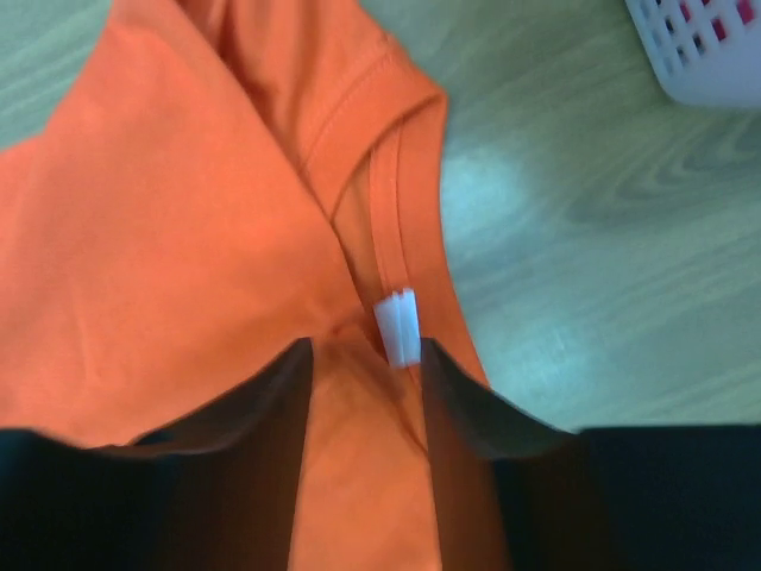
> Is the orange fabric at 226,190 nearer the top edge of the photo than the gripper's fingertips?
Yes.
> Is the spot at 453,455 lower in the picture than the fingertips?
Yes.
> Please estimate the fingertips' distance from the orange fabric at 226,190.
The gap is 9.5cm.
